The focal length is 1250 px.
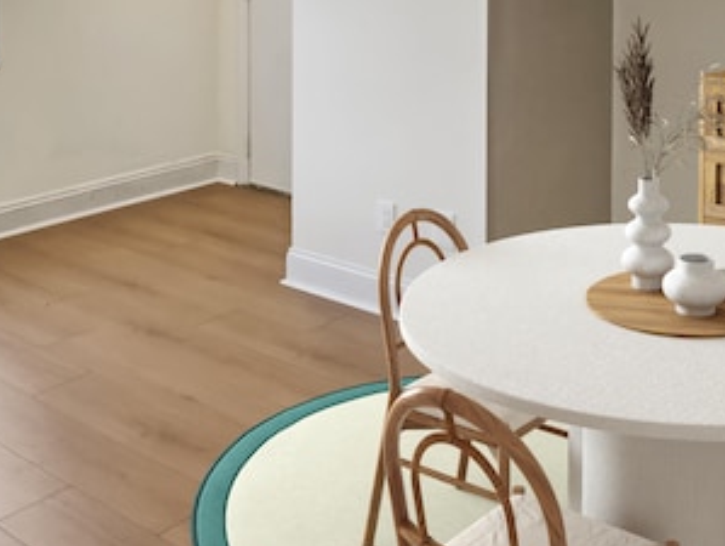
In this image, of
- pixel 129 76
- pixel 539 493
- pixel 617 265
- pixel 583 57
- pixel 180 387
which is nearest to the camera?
pixel 539 493

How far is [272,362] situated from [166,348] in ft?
1.27

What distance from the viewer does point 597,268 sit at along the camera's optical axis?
2.77m

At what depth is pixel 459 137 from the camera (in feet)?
14.4

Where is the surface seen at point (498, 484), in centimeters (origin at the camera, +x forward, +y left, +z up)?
(191, -20, -31)

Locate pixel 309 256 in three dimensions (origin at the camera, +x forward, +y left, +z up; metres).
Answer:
(4.92, 0.21, 0.07)

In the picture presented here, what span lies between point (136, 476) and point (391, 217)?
166 cm

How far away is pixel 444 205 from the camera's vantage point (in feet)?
14.7

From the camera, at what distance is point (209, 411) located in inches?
148

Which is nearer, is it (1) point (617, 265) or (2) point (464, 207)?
(1) point (617, 265)

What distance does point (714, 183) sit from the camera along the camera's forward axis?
165 inches

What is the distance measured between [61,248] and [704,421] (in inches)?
153

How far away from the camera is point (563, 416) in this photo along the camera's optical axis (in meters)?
2.06

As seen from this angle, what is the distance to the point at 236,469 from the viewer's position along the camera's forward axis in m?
3.39

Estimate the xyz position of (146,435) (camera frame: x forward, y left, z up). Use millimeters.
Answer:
(3591, 619, -464)

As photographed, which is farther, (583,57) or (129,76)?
(129,76)

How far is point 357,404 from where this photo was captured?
12.6ft

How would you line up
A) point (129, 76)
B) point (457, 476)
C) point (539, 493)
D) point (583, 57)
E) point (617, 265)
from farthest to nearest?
1. point (129, 76)
2. point (583, 57)
3. point (457, 476)
4. point (617, 265)
5. point (539, 493)

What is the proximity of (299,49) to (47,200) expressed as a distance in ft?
5.48

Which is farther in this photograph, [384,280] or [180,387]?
[180,387]

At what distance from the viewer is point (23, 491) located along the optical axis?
10.7 ft

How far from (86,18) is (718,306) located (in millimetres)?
4049

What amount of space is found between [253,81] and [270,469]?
3445 millimetres
